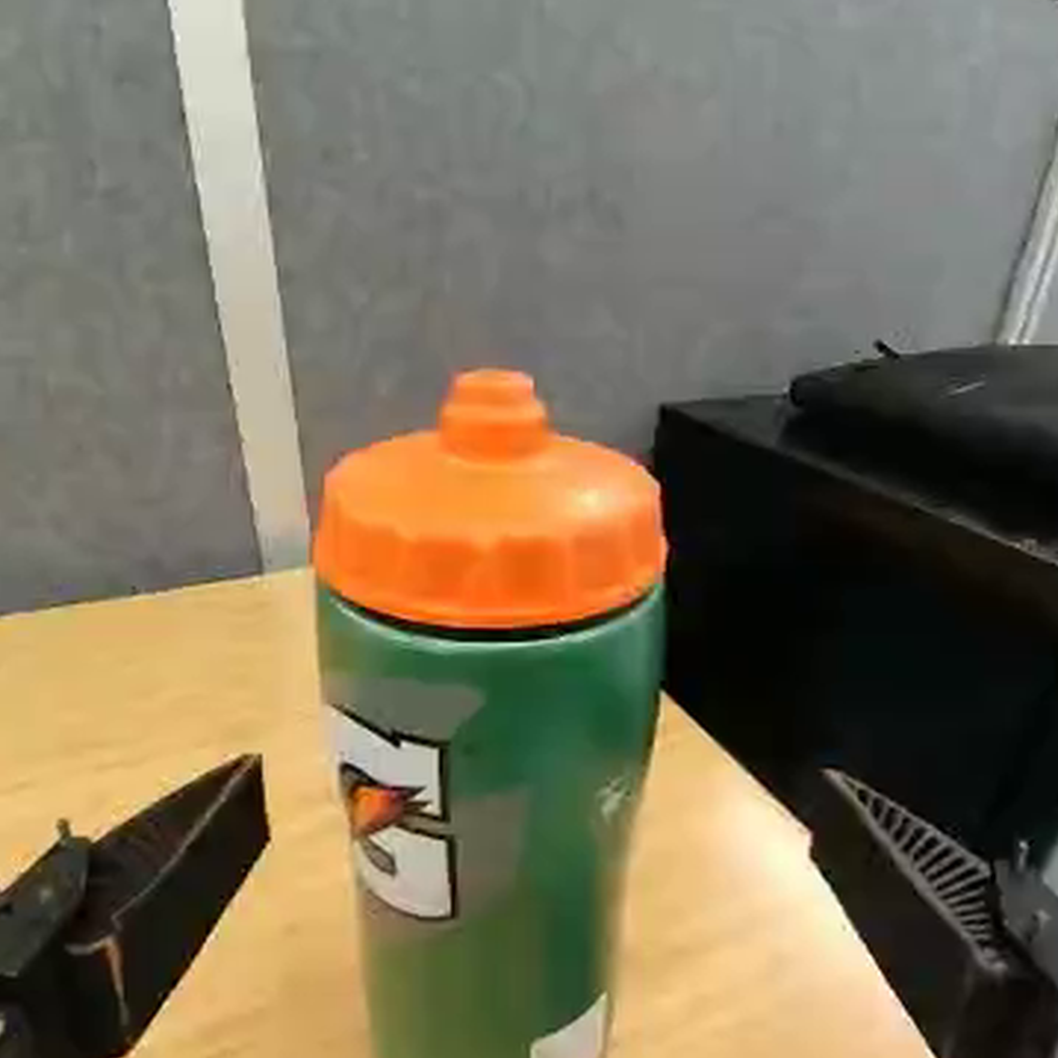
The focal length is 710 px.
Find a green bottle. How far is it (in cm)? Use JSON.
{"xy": [490, 546], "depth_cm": 11.0}
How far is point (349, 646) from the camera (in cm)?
12.1
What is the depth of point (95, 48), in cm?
38.2
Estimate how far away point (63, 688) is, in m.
0.401
